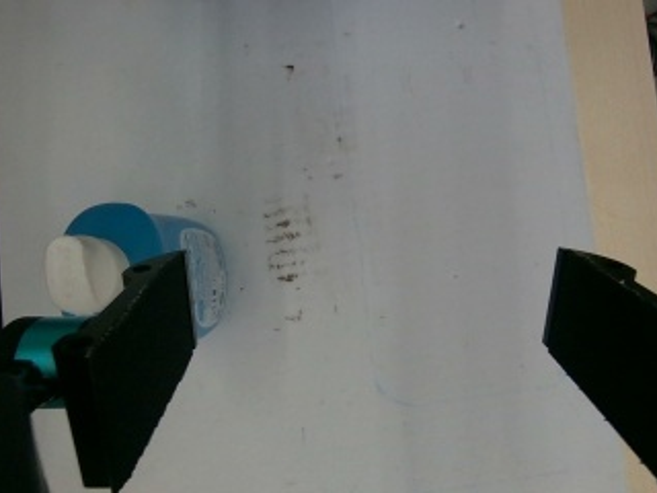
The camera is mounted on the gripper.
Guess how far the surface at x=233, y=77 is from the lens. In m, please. 0.38 m
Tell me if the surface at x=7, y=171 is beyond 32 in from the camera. nope
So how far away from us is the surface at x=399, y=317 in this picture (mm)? 377 mm
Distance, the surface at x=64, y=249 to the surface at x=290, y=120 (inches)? 10 in
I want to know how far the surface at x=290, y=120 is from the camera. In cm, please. 38 cm
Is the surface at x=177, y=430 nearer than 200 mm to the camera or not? nope
